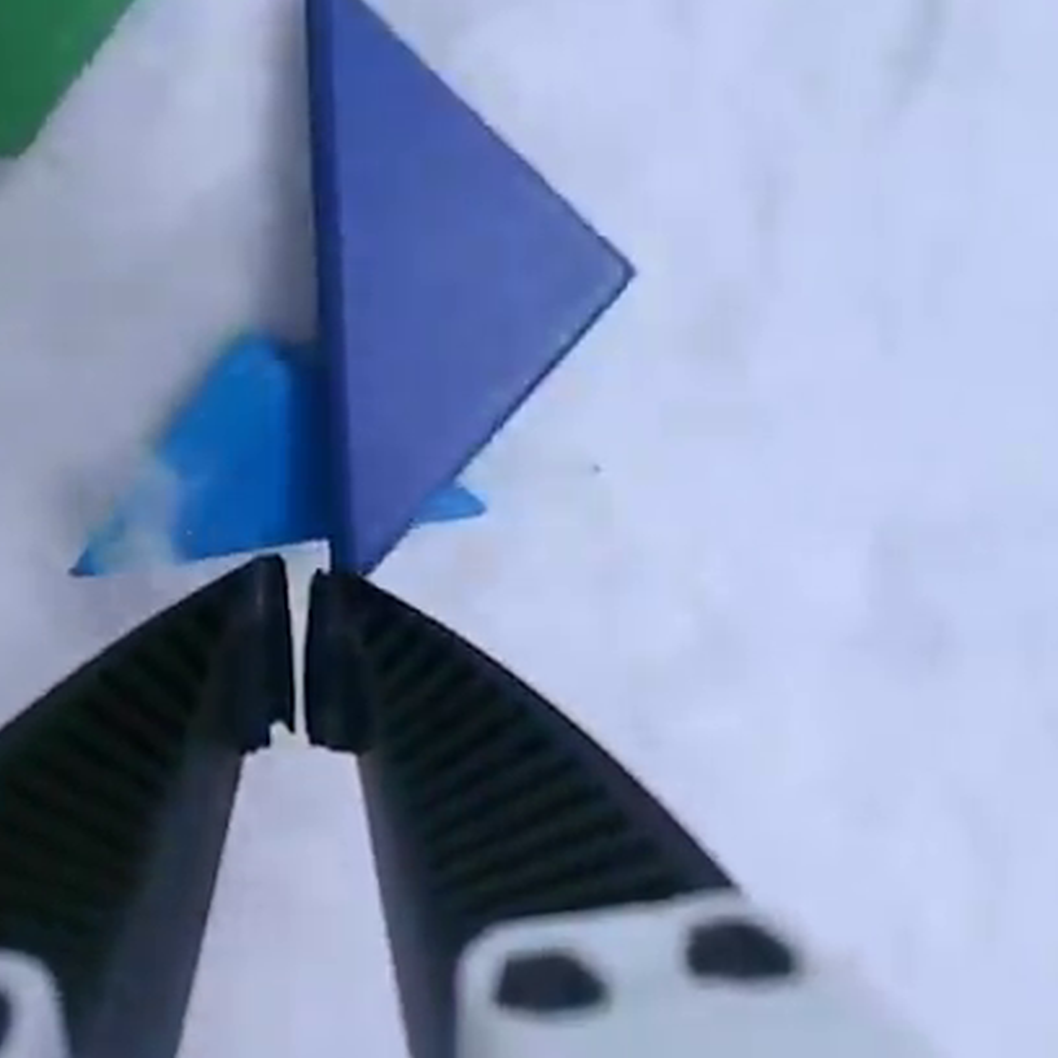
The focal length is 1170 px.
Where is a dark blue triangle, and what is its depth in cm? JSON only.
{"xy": [468, 276], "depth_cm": 12.6}
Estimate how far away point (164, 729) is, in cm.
10.3
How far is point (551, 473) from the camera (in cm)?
13.9
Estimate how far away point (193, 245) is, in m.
0.14
